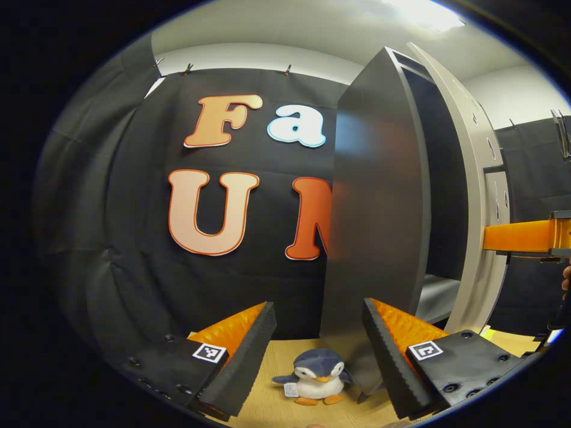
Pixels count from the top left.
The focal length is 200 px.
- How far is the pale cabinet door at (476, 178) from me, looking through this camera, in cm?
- 18.0 cm
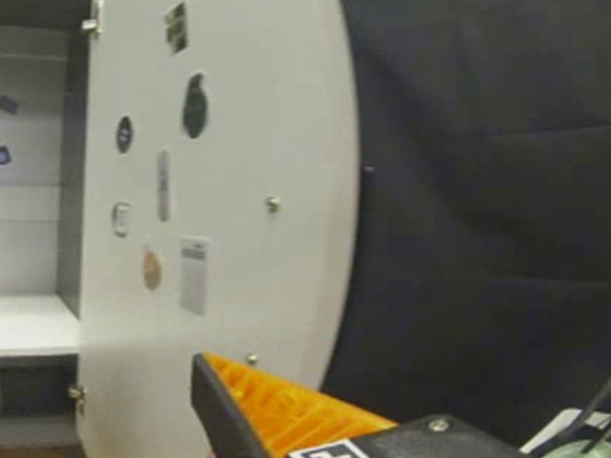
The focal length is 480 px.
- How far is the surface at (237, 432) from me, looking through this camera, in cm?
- 10.2 cm
